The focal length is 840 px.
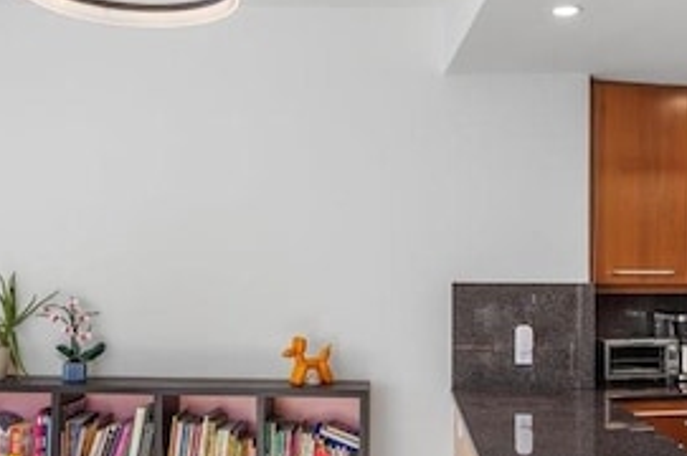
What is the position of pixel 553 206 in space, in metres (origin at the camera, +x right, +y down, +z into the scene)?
(0.98, -0.09, 4.02)

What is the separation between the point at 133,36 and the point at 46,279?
1206mm

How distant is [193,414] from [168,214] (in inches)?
37.0

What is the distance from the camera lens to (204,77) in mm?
3979

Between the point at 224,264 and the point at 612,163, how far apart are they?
6.36ft

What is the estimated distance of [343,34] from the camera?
4.03 meters

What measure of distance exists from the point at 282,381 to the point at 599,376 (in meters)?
1.55

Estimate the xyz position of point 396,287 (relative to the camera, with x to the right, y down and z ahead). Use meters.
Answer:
(0.25, 0.29, 3.93)

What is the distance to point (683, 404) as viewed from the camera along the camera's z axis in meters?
3.88

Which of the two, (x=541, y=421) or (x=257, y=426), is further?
(x=257, y=426)

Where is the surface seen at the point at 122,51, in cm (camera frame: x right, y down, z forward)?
(-104, -81, 397)

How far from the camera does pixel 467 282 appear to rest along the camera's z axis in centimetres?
396

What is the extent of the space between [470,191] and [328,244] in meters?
0.71

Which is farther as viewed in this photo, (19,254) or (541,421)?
(19,254)

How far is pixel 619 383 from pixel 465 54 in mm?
1736

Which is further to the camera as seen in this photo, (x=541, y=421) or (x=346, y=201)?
(x=346, y=201)

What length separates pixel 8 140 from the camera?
3.91 meters

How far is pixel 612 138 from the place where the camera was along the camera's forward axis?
4183 millimetres

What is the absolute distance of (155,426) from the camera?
11.7 feet

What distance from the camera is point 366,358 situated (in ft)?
12.8

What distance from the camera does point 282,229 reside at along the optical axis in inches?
155
